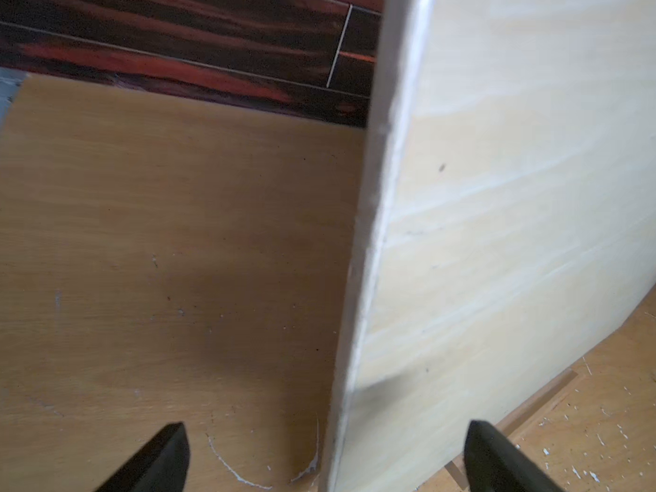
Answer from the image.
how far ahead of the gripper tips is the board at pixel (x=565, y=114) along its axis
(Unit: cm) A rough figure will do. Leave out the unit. 2
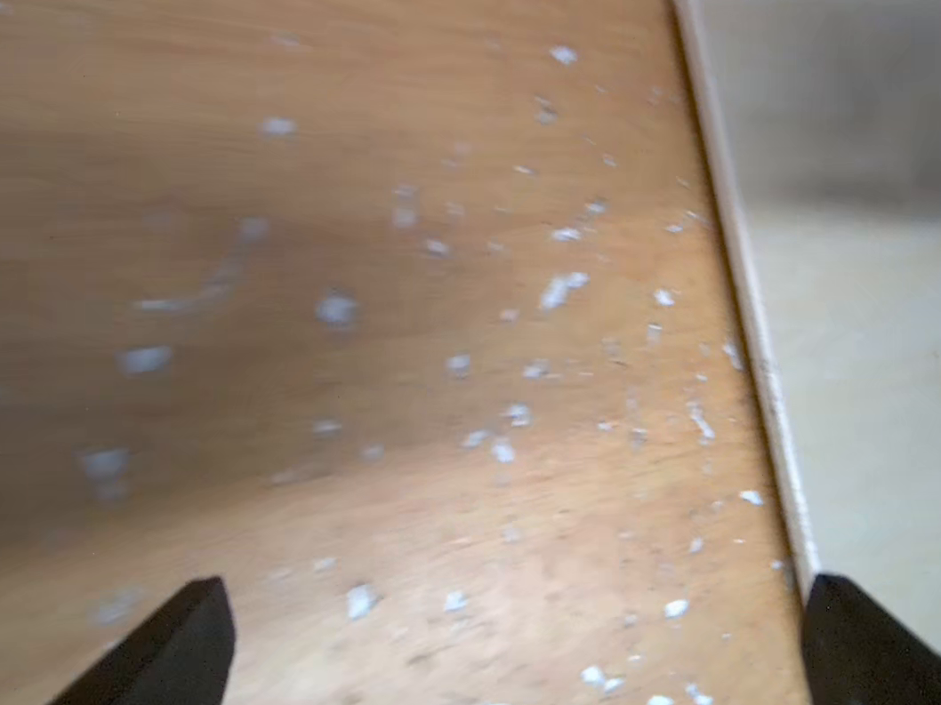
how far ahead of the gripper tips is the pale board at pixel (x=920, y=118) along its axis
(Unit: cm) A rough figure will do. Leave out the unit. 23
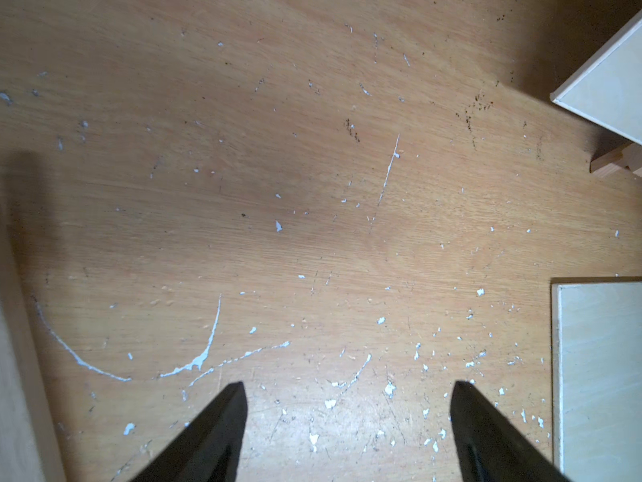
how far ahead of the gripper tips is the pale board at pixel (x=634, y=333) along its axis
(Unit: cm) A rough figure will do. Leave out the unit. 17
